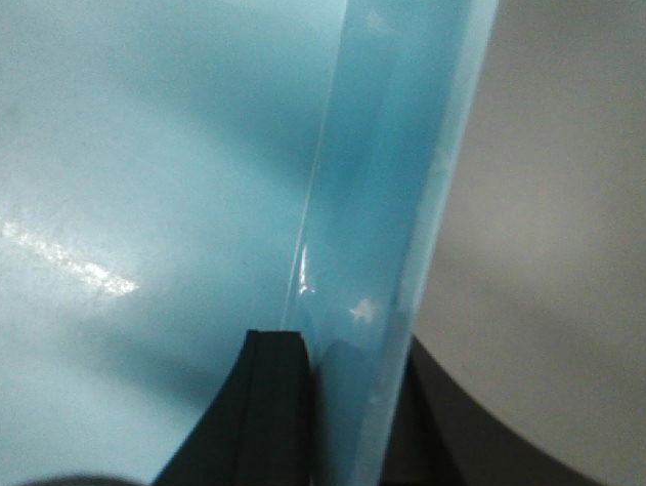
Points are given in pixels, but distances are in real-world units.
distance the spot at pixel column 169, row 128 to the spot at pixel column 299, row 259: 6.0 cm.
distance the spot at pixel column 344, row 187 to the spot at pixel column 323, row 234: 2.1 cm.
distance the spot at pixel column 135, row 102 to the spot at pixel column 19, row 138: 3.6 cm.
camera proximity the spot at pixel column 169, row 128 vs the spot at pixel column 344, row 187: The spot at pixel column 344, row 187.
